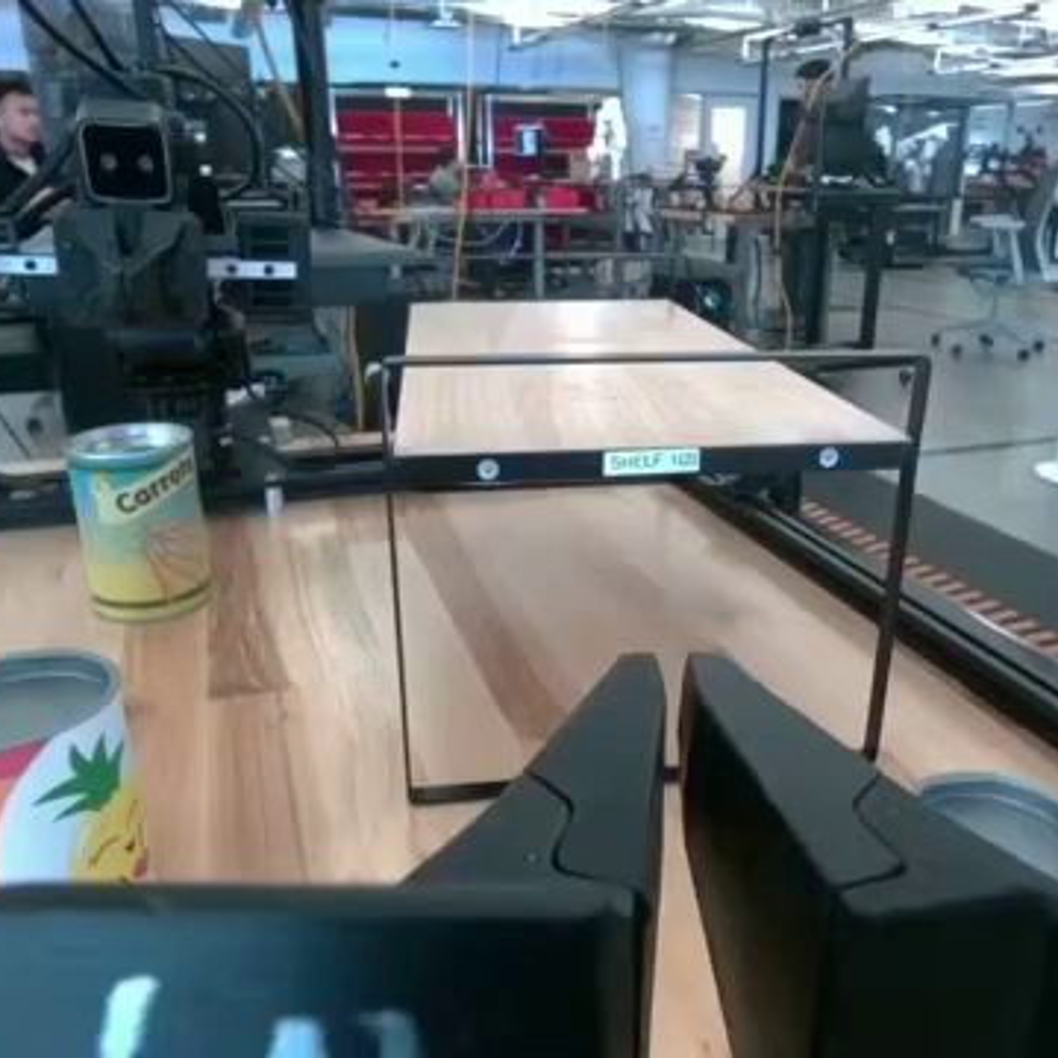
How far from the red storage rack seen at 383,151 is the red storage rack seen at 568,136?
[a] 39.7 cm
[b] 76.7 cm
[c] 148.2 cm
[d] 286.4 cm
b

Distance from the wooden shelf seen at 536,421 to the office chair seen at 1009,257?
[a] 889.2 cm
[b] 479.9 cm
b

